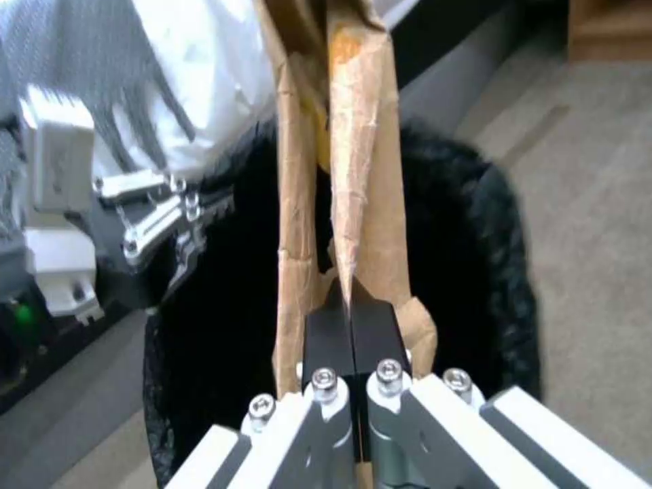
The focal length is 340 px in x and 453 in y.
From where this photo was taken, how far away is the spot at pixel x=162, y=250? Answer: Maybe 219 mm.
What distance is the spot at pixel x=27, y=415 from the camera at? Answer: That's 573 mm.
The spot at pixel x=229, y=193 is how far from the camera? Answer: The spot at pixel x=229, y=193 sits about 257 mm away.
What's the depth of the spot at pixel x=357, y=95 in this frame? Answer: The camera is 120 mm from the spot at pixel x=357, y=95.
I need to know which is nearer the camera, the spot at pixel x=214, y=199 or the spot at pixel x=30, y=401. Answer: Going with the spot at pixel x=214, y=199.
